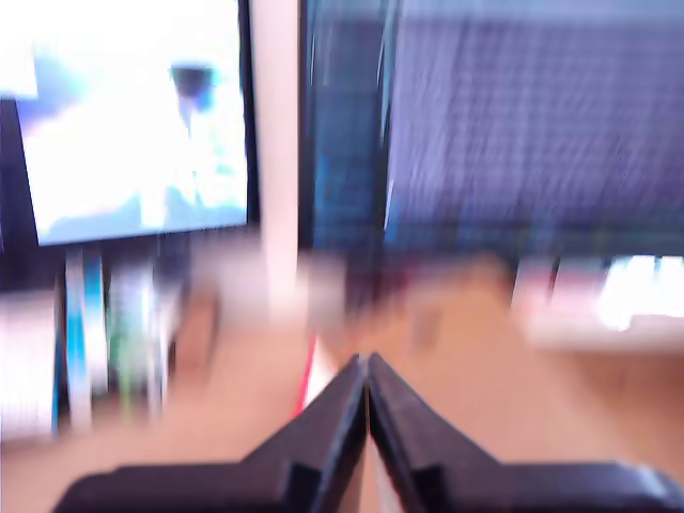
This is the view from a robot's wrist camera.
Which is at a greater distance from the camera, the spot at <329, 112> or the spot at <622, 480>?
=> The spot at <329, 112>
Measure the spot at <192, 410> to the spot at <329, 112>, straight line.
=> About 323 millimeters
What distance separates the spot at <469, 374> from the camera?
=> About 380 millimeters
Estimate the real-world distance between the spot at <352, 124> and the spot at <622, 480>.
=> About 481 millimeters
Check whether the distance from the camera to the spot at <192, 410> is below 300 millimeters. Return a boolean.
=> False
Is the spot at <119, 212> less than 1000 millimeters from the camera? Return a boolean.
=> True
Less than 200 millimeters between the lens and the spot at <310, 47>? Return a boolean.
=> False
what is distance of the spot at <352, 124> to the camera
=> About 503 millimeters
